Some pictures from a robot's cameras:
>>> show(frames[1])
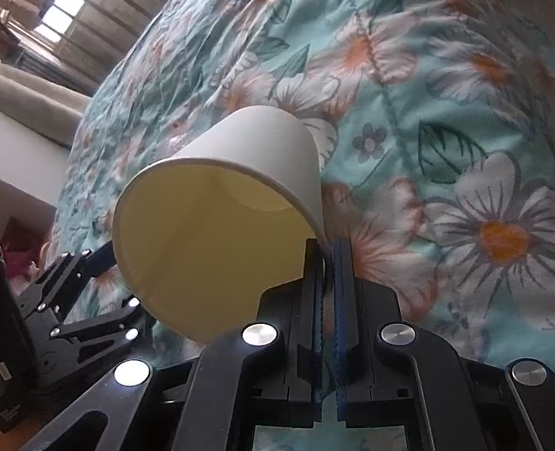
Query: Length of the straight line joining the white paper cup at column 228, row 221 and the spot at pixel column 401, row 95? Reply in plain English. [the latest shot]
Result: Approximately 9.2 centimeters.
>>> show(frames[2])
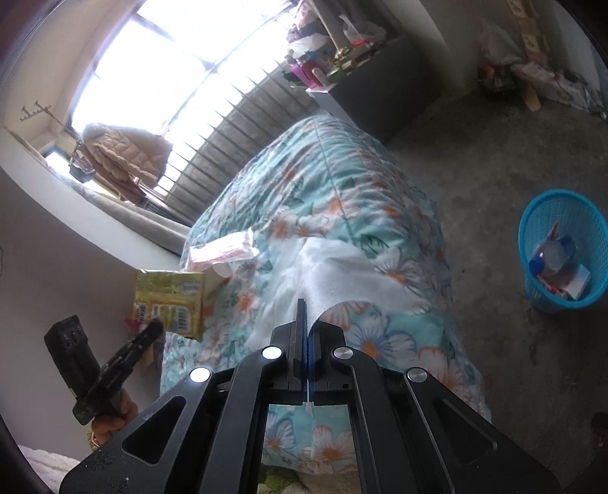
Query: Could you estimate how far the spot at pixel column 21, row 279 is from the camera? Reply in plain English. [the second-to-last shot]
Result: The camera is 124.2 centimeters from the spot at pixel column 21, row 279.
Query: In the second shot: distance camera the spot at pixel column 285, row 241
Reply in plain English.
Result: 30.4 centimeters or so.
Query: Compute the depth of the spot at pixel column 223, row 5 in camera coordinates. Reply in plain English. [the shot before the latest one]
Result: That's 33.3 centimeters.
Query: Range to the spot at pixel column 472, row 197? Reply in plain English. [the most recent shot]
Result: About 63.1 centimeters.
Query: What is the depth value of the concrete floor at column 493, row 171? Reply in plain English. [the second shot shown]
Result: 59.9 centimeters from the camera.
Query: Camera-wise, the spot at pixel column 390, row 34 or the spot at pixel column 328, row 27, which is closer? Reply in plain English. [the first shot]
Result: It looks like the spot at pixel column 390, row 34 is nearer.
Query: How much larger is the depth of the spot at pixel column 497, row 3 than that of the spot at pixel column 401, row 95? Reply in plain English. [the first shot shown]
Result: 6.4 centimeters more distance.
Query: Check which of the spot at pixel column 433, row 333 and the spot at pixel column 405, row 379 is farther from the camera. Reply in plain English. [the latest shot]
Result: The spot at pixel column 433, row 333 is the farther one.
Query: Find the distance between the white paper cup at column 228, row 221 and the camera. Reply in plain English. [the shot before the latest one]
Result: About 17.5 centimeters from the camera.
